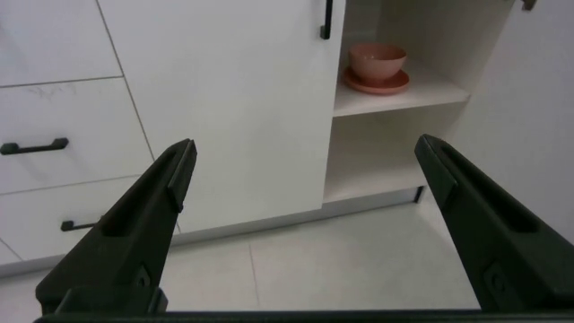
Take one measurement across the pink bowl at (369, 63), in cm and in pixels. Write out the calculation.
True span ≈ 12.6 cm
Edge pixels: (350, 63), (404, 63)
Apparent span = 404 - 350 = 54 px
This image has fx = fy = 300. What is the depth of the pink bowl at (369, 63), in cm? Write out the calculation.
Depth = focal length * true span / apparent span = 300 * 12.6 / 54 = 70.0 cm
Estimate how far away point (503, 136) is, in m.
0.66
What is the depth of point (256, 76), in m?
0.54
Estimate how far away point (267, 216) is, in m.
0.77
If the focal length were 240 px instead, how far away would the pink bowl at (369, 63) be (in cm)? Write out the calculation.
Depth = focal length * true span / apparent span = 240 * 12.6 / 54 = 56.0 cm
